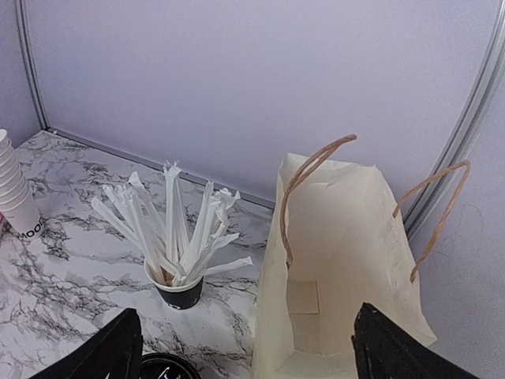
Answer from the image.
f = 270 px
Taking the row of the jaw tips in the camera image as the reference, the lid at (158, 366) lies below it.
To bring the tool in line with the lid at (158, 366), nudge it left.
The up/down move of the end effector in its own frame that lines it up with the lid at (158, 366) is 22cm down.
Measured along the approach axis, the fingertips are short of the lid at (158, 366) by 8cm.
